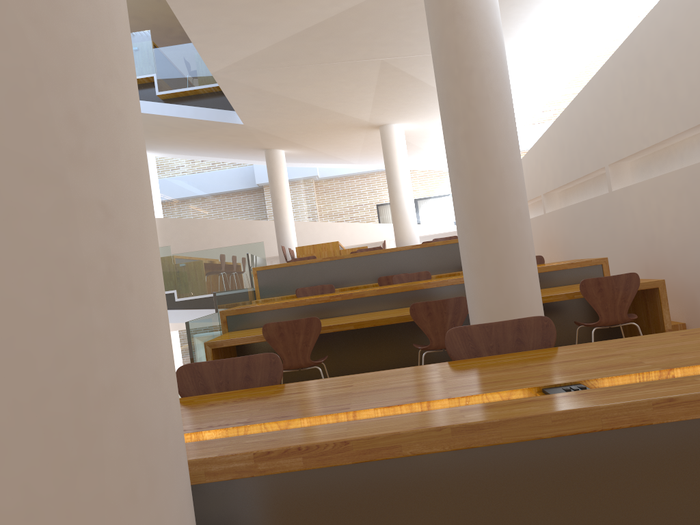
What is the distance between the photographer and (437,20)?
3518 mm

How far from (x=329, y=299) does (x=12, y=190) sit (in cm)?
419

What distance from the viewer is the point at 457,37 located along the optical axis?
11.3 ft

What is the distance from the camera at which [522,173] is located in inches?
138

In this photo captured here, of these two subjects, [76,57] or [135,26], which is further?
[135,26]

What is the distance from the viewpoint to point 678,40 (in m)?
4.40

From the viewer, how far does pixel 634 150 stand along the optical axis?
5327mm

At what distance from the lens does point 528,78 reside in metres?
8.22

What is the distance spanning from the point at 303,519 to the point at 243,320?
12.7 ft

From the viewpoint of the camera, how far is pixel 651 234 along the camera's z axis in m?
5.23

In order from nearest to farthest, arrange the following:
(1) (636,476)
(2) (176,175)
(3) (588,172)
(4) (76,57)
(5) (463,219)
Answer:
(4) (76,57), (1) (636,476), (5) (463,219), (3) (588,172), (2) (176,175)

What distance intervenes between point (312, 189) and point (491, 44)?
11.8m

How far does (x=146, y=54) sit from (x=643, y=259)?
8752mm

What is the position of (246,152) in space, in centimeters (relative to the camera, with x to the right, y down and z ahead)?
(-235, -251, 1376)

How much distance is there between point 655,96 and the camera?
4.84 metres

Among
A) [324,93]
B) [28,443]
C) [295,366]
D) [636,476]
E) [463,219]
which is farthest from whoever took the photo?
[324,93]

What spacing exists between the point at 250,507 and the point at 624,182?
5.65m

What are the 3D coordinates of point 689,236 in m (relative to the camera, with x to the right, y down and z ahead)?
(2.59, -0.20, 4.62)

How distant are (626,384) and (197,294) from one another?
380 inches

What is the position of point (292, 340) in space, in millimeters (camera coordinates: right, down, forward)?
(-376, 505, 3946)

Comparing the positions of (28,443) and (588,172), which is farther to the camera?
(588,172)

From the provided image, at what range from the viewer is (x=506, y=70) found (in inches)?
138
